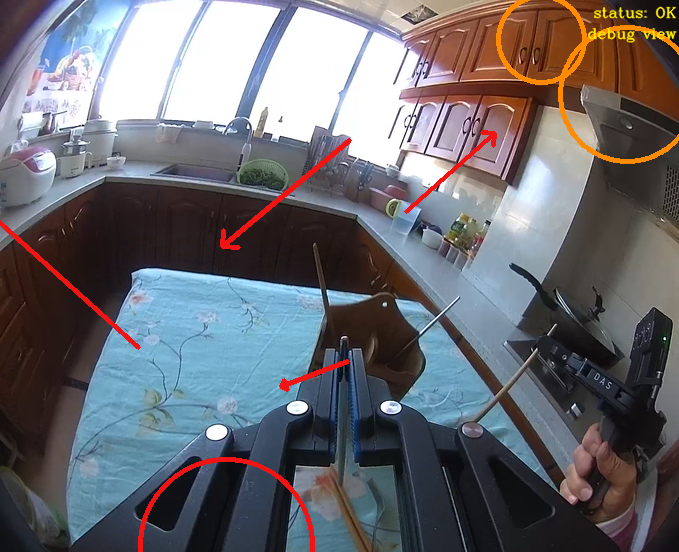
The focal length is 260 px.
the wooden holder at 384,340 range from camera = 38.7 cm
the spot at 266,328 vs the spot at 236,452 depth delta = 44.7 cm
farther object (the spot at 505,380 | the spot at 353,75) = the spot at 353,75
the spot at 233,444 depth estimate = 6.5 cm
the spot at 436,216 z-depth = 174.2 cm
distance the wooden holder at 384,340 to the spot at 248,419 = 23.0 cm
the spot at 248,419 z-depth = 32.6 cm
